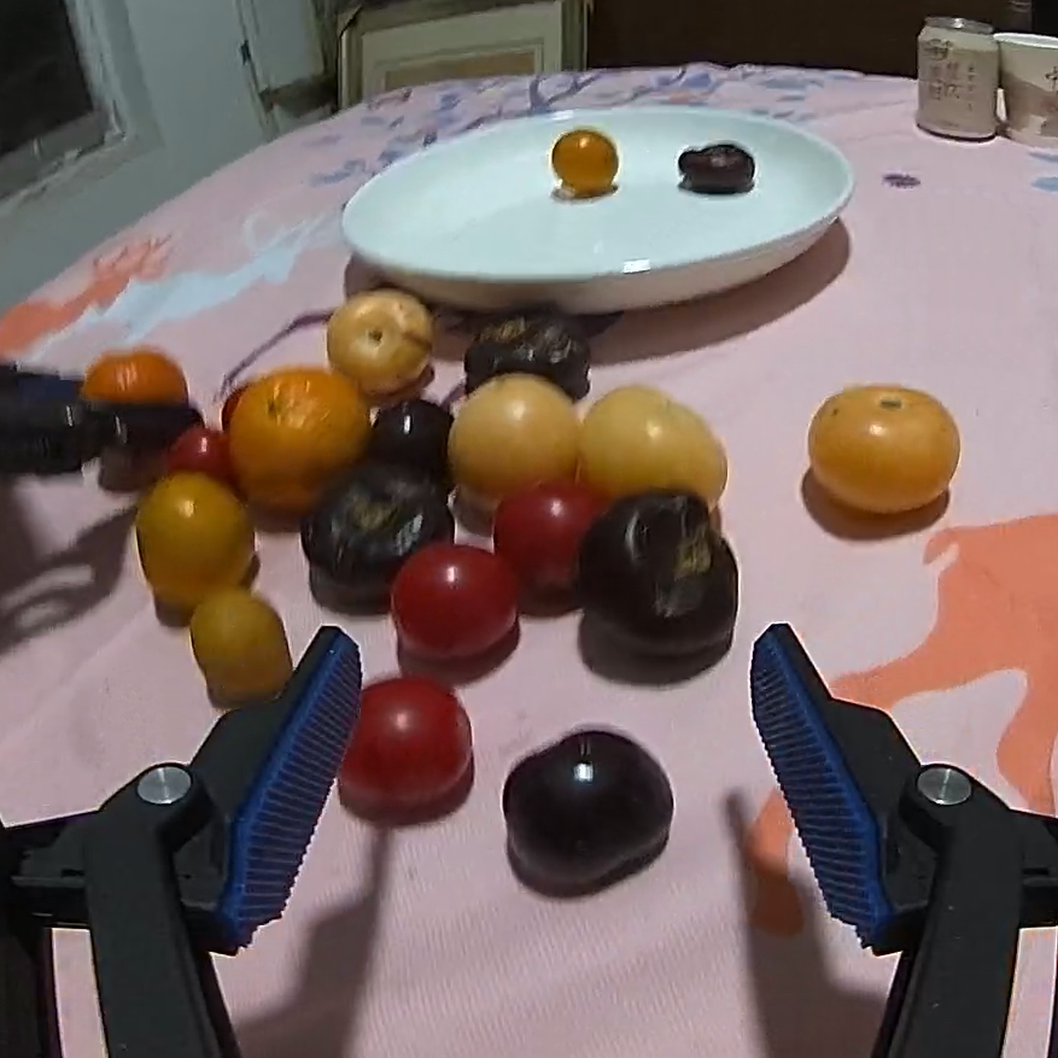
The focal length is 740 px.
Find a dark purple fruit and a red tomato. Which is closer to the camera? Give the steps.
Dark purple fruit: pixel (590, 806), depth ~ 12.3 cm
Red tomato: pixel (456, 598), depth ~ 16.7 cm
Compare the depths: 12.3 < 16.7
Answer: dark purple fruit
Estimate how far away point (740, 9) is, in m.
1.220
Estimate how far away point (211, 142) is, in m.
1.430
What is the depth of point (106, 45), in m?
1.174
